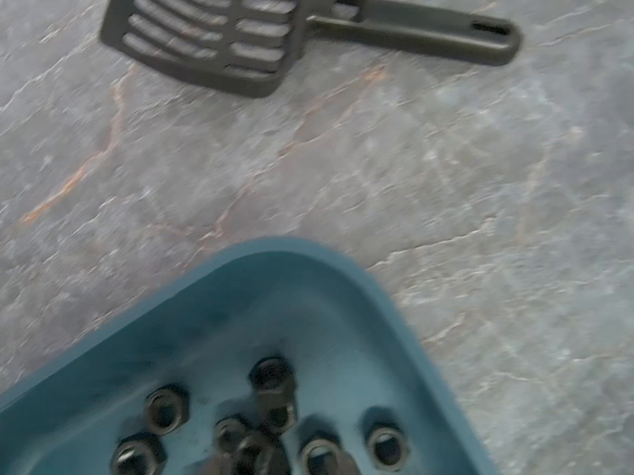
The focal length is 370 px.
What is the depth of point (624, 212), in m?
0.18
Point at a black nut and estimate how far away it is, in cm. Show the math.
Location: (271, 377)
Endpoints: (257, 401), (295, 388)
Apparent size = √((295 − 257)² + (401 − 388)²) = 40 px
Real size ≈ 1.9 cm
Depth = focal length × real size / apparent size = 370 × 1.9 / 40 = 17.6 cm
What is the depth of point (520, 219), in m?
0.19
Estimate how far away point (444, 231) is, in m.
0.19
